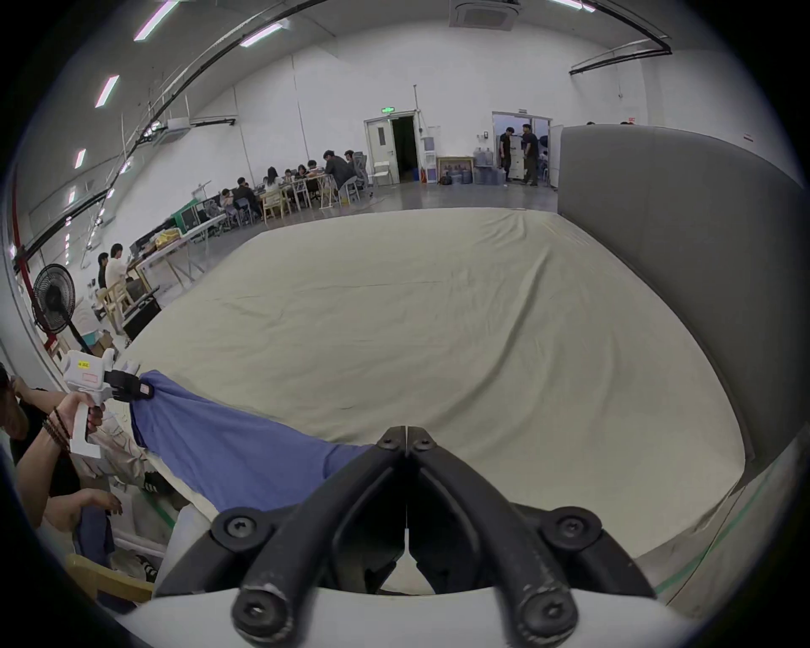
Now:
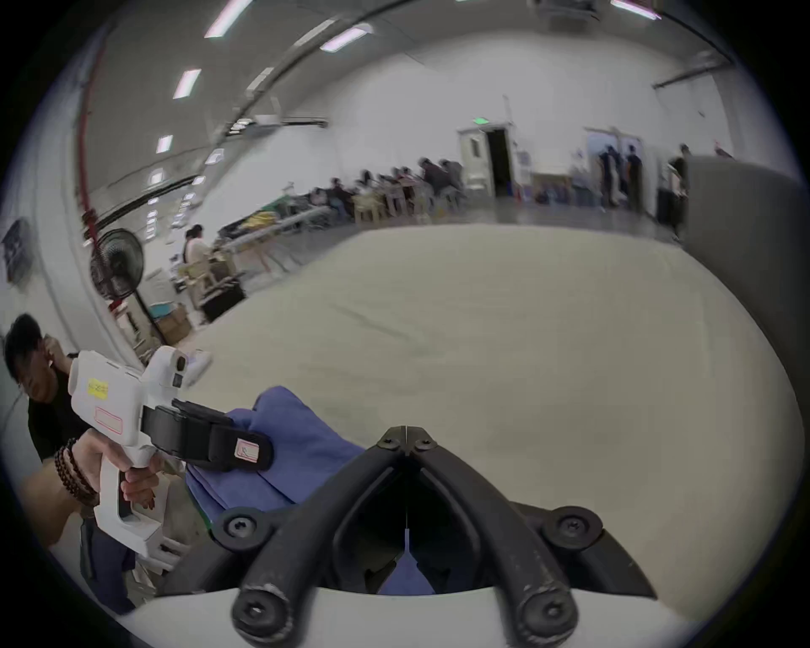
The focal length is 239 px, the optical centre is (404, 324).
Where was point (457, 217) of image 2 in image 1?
[362, 206]
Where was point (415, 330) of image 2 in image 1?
[274, 311]
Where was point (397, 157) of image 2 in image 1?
[304, 151]
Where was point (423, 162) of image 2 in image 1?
[328, 155]
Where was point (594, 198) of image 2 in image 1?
[498, 176]
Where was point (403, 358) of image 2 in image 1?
[262, 331]
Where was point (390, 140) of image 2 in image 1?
[297, 134]
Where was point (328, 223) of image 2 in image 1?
[237, 224]
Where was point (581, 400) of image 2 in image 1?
[373, 341]
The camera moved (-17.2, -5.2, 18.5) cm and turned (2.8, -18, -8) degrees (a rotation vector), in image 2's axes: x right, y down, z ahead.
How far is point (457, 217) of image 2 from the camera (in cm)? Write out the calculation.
Same point in image 1: (362, 206)
Lens distortion: too large to triangulate
Depth ~ 433.6 cm
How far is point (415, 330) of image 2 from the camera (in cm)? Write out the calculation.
Same point in image 1: (274, 311)
Lens distortion: too large to triangulate
Depth ~ 49.1 cm
